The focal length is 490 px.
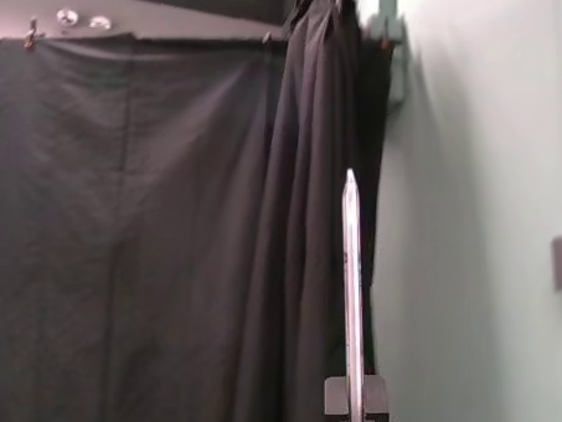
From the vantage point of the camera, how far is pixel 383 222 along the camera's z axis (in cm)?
141.9

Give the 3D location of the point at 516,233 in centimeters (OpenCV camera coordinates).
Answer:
(44.5, 4.3, 88.5)

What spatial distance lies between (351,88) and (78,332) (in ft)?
2.898

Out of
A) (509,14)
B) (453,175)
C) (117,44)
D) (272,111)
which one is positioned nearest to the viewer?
(509,14)

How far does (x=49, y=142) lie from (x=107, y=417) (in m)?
0.734

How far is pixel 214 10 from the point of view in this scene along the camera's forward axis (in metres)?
2.693

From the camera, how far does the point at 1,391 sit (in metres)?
1.233

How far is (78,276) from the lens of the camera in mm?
1276

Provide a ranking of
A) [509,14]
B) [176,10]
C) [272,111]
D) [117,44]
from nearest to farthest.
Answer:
[509,14] < [272,111] < [117,44] < [176,10]

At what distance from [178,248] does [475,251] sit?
0.722 meters

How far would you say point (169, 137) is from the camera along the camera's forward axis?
1.336 m

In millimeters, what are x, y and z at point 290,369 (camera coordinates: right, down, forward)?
(21, 325, 1002)

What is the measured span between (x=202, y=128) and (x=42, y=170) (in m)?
0.441

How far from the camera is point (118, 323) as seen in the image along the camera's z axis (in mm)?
1239

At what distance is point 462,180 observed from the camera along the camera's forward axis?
1.064m

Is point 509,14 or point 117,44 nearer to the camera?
point 509,14

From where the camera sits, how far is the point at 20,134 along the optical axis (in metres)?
1.391

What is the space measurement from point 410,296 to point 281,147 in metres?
0.507

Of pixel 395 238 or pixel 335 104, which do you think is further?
pixel 395 238

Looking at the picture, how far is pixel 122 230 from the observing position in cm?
129.2

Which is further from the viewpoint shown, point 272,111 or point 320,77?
point 272,111

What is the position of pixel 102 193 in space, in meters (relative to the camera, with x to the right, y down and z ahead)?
(-0.464, -0.047, 1.322)

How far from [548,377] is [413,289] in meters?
0.464
